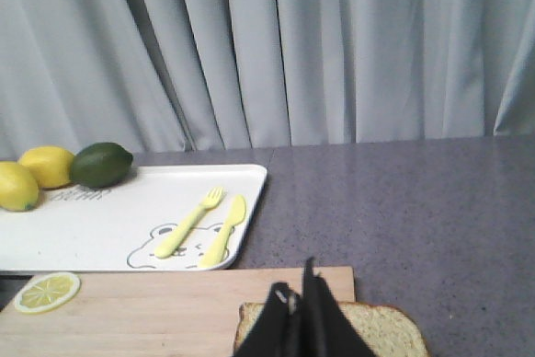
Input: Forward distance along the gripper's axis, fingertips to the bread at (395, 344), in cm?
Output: 17.4 centimetres from the fingertips.
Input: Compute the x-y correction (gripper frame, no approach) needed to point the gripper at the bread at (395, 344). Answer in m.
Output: It's 0.072 metres right and 0.150 metres down in the gripper's frame.
